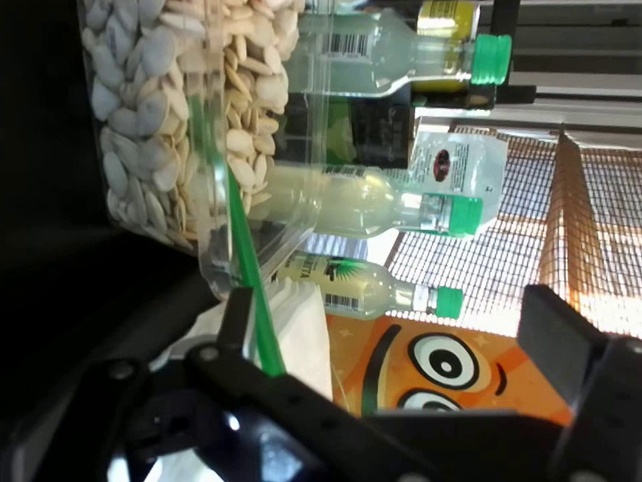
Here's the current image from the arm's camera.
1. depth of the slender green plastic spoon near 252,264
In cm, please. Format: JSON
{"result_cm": 18.8}
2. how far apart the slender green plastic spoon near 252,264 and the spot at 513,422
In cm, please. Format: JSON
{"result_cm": 11.4}
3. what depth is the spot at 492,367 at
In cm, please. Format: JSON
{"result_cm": 50.5}
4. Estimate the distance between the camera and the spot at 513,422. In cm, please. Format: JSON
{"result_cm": 9.6}
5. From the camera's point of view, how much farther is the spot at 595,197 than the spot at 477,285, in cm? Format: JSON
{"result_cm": 34.1}
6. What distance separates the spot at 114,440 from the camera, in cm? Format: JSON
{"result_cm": 8.5}
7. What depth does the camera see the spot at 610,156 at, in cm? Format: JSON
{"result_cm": 229.3}
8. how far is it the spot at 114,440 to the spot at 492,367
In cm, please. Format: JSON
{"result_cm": 47.9}
